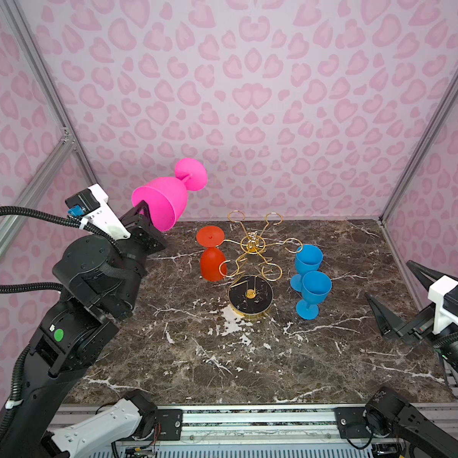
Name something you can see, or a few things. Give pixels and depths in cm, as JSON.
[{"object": "gold wire glass rack", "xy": [251, 290], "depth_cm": 97.6}]
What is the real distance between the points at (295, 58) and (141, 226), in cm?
70.2
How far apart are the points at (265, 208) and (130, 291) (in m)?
0.90
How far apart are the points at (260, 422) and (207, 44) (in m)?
1.04
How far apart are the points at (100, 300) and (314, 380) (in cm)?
68.9
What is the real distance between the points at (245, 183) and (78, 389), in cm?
87.4
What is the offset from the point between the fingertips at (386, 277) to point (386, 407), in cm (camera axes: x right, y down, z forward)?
8.0, 31.3, 14.7
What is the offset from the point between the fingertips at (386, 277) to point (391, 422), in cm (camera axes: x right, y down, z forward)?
7.8, 33.4, 12.5
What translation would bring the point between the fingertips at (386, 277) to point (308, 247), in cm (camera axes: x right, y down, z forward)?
-3.3, -4.8, 40.1
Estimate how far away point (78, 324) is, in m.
0.36
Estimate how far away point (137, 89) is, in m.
0.87
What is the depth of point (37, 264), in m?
0.83
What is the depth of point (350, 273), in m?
1.05
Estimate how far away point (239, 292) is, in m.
0.98
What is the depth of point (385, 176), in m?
1.11
